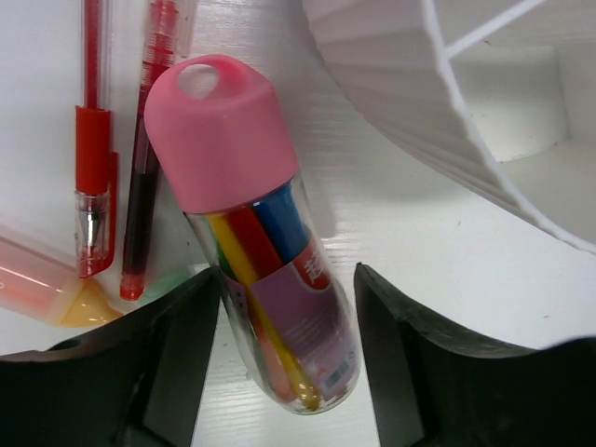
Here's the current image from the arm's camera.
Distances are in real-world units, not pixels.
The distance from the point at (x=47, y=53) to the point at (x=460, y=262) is 7.7 inches.
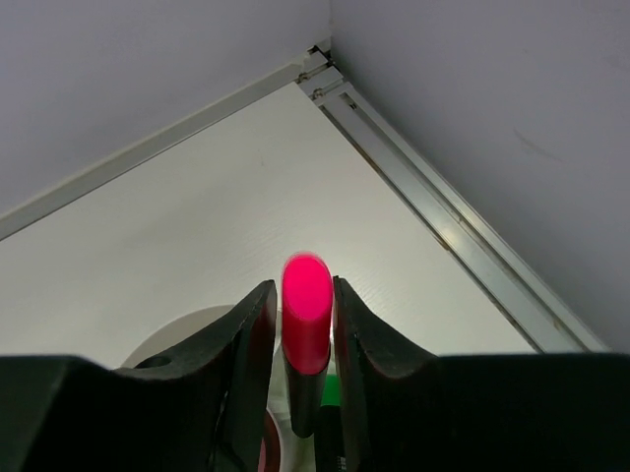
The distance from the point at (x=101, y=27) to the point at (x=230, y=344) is 12.6 inches.
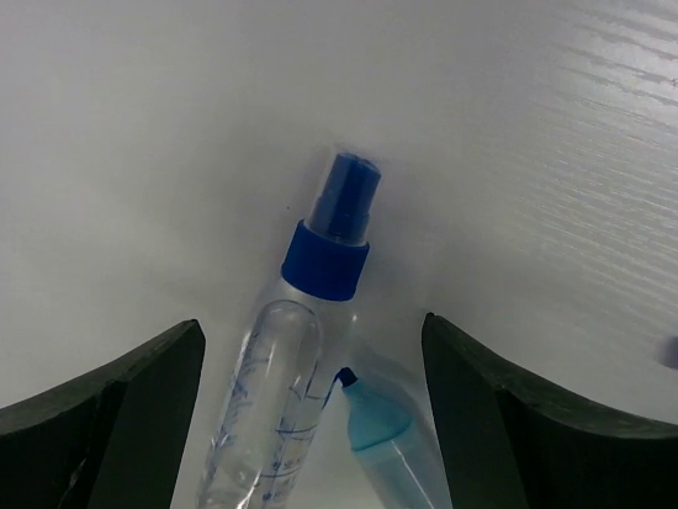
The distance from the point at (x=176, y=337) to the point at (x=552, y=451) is 3.7 inches.
